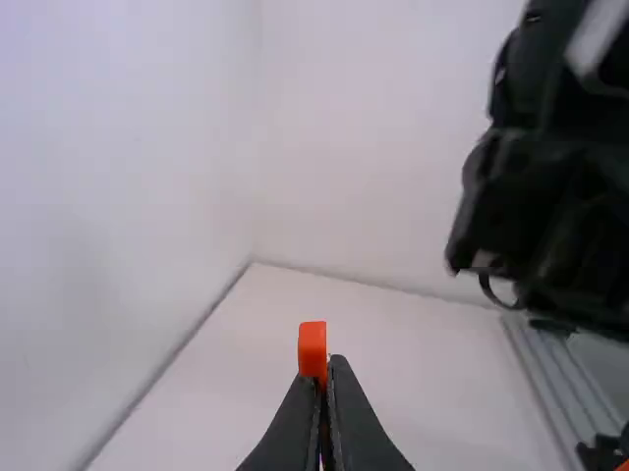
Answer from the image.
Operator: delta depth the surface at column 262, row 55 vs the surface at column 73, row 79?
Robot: approximately 47.1 cm
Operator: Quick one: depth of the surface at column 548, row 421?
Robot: approximately 66.0 cm
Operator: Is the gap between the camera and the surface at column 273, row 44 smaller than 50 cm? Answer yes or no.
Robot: no
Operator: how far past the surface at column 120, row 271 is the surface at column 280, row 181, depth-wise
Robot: approximately 45.3 cm
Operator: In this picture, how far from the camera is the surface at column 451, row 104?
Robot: approximately 85.3 cm
